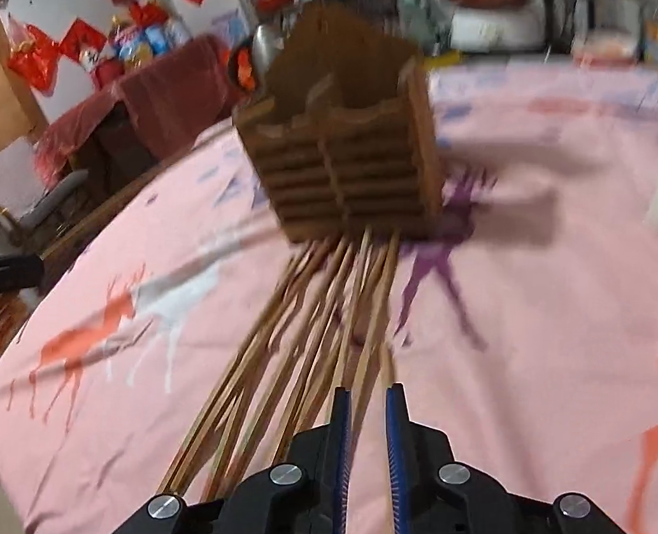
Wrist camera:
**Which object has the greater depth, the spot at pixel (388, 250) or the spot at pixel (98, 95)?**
spot at pixel (98, 95)

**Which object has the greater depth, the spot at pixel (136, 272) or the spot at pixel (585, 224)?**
spot at pixel (136, 272)

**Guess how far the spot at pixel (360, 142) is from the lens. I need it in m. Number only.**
0.277

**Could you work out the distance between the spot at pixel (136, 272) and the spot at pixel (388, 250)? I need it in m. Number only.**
0.314

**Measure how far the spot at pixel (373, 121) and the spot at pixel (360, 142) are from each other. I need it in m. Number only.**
0.022

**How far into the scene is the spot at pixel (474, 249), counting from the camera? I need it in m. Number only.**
0.276

